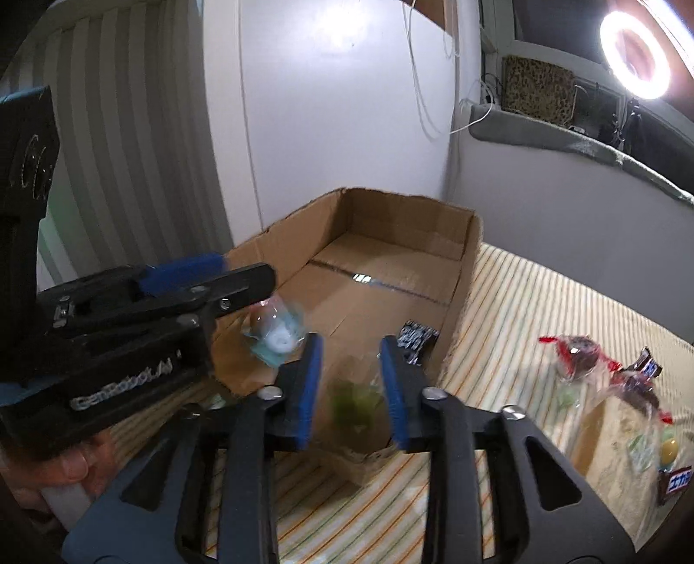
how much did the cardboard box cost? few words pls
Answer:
Can't tell from the photo.
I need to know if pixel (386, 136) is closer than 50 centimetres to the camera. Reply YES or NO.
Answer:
YES
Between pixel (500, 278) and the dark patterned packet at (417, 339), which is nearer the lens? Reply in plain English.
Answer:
Should be the dark patterned packet at (417, 339).
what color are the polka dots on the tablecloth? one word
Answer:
Stripes
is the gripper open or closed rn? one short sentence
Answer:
The gripper is open.
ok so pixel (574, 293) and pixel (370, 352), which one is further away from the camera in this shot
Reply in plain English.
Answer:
That's pixel (574, 293).
